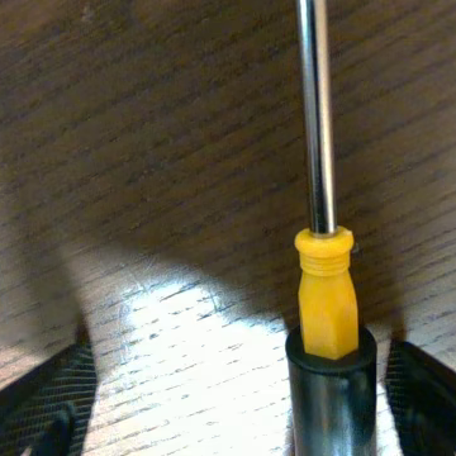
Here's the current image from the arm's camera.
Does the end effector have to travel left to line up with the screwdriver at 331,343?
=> No
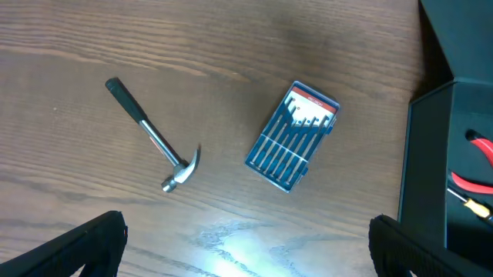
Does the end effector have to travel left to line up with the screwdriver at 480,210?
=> No
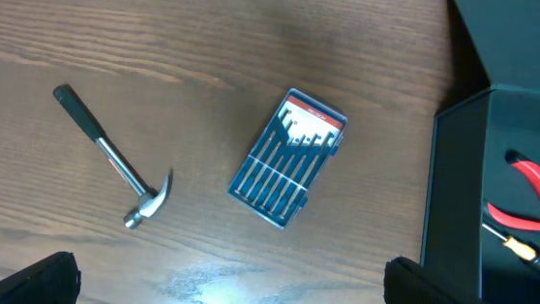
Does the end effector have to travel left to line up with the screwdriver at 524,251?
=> No
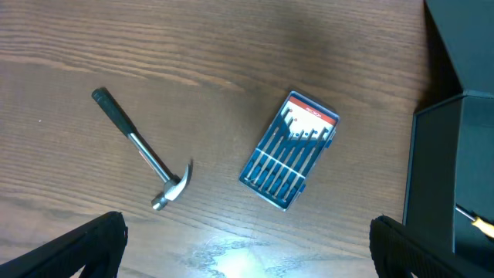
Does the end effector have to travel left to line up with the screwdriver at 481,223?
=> No
